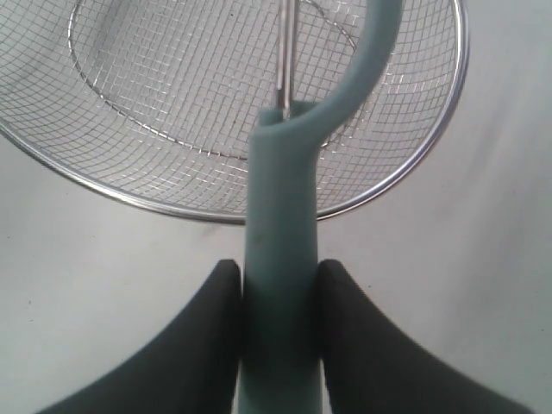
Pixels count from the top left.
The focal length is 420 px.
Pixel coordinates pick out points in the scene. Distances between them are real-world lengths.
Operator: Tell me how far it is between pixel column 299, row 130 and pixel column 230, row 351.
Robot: 2.2 inches
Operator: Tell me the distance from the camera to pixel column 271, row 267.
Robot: 4.1 inches
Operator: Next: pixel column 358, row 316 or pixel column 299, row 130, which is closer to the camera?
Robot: pixel column 358, row 316
